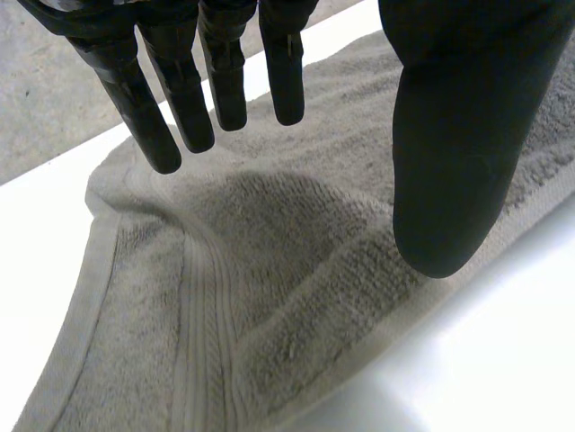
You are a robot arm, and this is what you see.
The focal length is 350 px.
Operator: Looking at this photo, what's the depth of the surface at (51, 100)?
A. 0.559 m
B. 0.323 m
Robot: A
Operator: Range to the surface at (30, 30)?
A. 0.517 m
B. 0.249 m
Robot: A
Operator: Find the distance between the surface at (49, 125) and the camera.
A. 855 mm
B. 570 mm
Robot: B
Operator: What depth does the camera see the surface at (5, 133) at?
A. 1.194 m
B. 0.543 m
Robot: B
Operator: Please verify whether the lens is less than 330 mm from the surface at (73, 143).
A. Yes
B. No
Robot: B
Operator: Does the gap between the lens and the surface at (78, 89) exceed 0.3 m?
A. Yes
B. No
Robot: A
